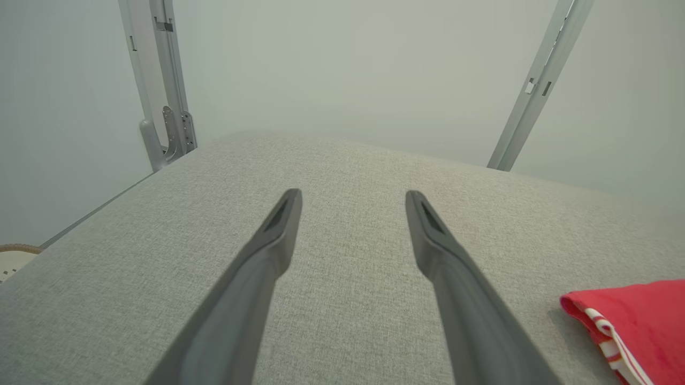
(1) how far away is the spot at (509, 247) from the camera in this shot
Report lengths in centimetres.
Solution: Approx. 27.7 cm.
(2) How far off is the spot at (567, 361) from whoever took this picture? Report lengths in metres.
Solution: Approx. 0.185 m.
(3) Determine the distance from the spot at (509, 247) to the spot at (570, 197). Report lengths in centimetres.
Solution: Approx. 22.6 cm.
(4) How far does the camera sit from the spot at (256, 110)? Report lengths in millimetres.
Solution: Approx. 821 mm.
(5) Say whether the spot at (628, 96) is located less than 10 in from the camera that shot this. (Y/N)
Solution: N.
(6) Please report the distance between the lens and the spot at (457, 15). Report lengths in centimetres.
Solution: Approx. 59.9 cm.
